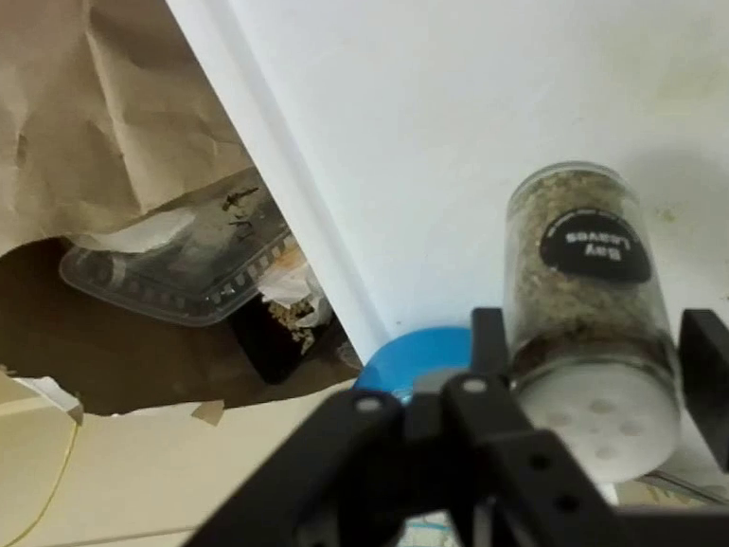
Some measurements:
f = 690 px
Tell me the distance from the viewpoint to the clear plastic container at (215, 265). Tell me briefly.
It's about 63 cm away.

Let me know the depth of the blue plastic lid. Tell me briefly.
The camera is 34 cm from the blue plastic lid.

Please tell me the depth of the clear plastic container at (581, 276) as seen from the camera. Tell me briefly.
Roughly 18 cm from the viewpoint.

